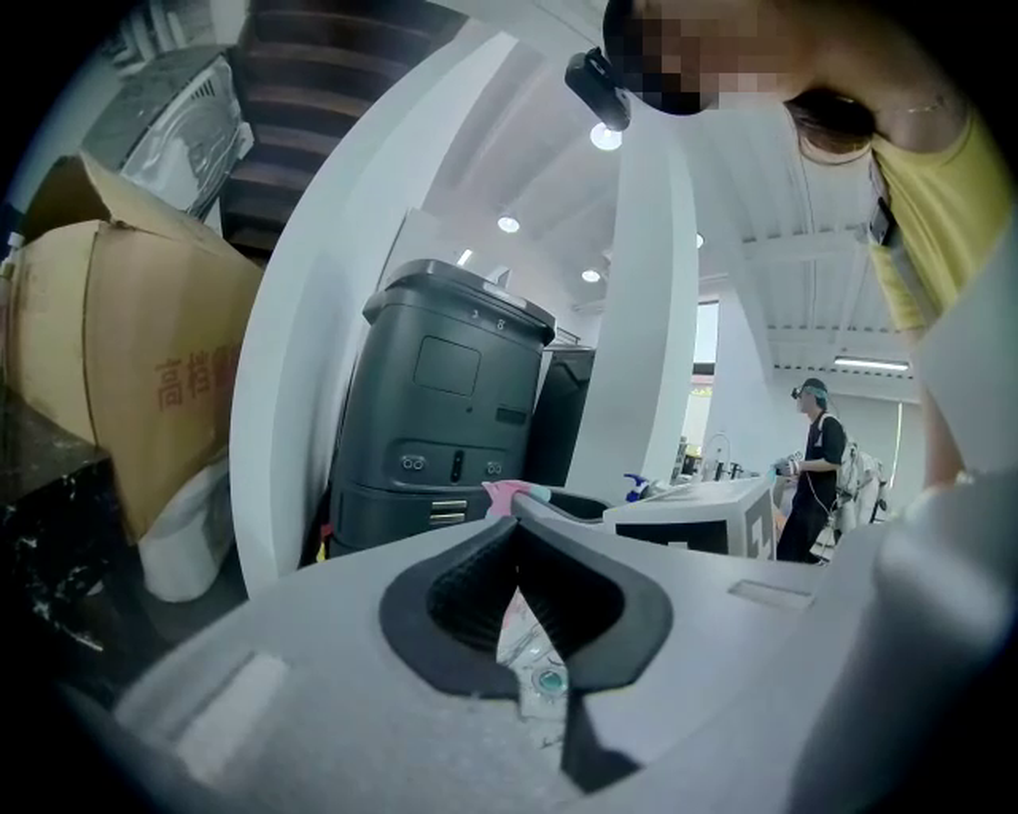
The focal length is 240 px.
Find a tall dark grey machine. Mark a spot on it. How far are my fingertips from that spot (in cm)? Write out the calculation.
Where the fingertips would meet: at (527, 514), depth ≈ 11.0 cm
Tall dark grey machine: at (444, 415), depth ≈ 58.7 cm
Forward = object depth - fingertip depth = 58.7 - 11.0 = 47.7 cm
Right of the fingertips ≈ -17.5 cm
Down from the fingertips ≈ -2.4 cm
Total distance = sqrt(forward^2 + right^2 + down^2) = sqrt(47.7^2 + (-17.5)^2 + (-2.4)^2) = 50.9 cm
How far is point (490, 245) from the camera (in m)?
5.485
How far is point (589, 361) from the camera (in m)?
0.925
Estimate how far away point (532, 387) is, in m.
0.758
